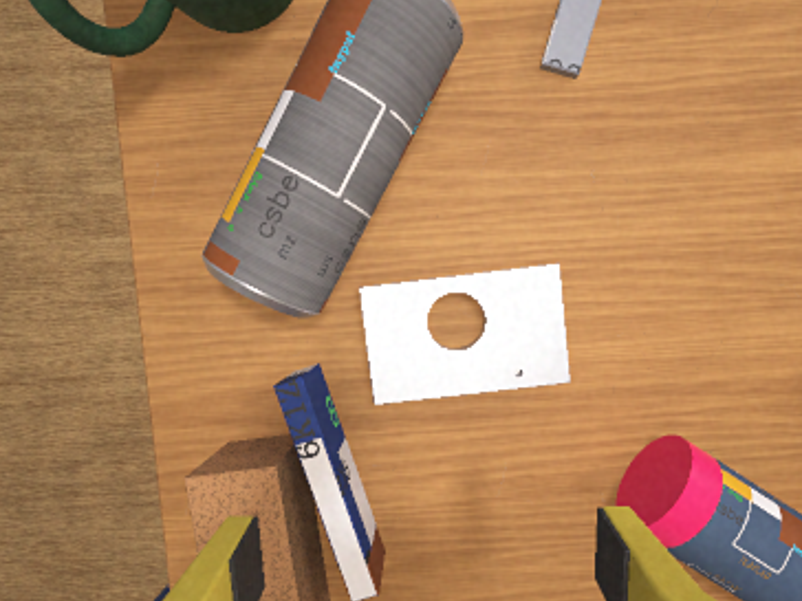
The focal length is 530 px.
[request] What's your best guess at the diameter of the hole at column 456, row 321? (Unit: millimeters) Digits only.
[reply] 27
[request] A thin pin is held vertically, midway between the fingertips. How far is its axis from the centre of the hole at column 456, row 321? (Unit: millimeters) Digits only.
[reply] 46
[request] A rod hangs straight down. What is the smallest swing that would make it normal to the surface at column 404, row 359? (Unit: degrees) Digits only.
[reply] 0
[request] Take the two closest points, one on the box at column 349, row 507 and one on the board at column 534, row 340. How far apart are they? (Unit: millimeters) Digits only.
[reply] 20
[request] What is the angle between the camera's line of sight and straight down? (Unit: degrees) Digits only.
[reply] 3
